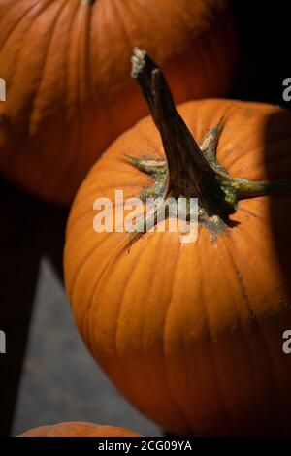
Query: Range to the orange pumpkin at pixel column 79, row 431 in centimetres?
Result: About 117.2 cm.
